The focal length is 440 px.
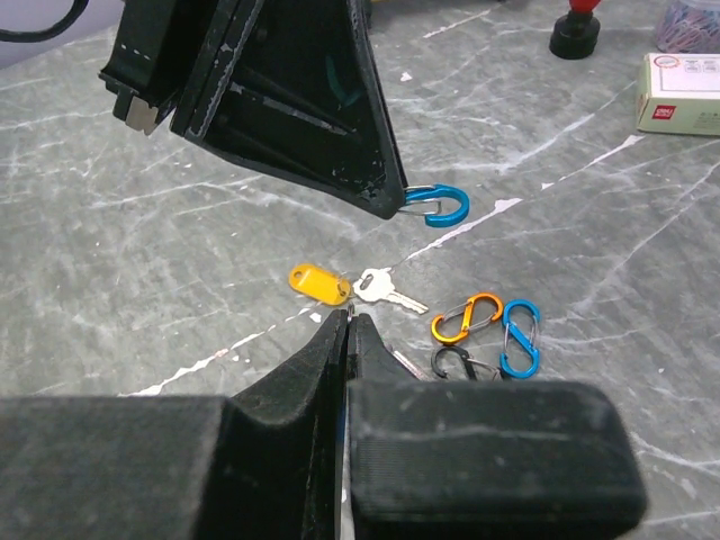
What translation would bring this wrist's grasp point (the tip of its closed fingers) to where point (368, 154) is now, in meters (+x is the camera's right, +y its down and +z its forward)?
(0.003, -0.057, 0.010)

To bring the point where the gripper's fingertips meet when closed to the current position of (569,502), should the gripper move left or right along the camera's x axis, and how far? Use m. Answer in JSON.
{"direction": "right", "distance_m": 0.016}

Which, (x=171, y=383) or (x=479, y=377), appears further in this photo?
(x=171, y=383)

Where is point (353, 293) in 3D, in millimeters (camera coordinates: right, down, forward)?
(-10, 18, 312)

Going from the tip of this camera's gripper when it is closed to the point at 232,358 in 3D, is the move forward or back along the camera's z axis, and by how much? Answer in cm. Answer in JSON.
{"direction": "forward", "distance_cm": 15.0}

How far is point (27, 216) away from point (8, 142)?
0.13 m

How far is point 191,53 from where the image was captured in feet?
0.41

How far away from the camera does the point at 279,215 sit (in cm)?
35.9

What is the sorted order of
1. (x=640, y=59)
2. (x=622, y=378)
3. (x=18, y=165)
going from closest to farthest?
1. (x=622, y=378)
2. (x=640, y=59)
3. (x=18, y=165)

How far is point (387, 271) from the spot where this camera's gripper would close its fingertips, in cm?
17.0

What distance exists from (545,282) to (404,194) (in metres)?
0.16

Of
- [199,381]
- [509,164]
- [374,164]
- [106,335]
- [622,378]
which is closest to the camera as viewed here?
[374,164]

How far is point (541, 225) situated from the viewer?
12.63 inches

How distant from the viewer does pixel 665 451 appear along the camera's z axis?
23.6 cm

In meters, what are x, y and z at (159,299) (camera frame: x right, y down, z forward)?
(-0.158, 0.025, 0.332)

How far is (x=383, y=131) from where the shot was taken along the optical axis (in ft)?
0.50

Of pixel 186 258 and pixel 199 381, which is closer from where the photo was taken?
pixel 199 381

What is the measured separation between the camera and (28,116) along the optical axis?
482 mm

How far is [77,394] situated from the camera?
30.1 cm

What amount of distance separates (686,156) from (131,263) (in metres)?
0.44

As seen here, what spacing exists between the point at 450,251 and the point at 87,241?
0.30 m

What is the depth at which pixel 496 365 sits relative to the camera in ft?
0.90

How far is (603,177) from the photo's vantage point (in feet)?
1.10

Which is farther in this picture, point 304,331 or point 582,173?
point 582,173

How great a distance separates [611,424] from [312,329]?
27.7cm

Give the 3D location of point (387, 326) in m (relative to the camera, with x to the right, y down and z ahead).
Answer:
(0.013, 0.040, 0.296)

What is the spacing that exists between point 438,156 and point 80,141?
14.25 inches
